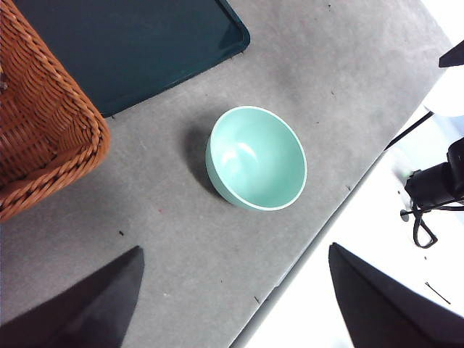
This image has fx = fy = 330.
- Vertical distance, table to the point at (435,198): 0.047 m
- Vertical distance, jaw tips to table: 0.218 m
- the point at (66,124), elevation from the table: 0.040 m
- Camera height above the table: 0.328 m
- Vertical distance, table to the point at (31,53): 0.058 m
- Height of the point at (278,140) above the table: 0.034 m
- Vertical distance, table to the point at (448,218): 0.000 m
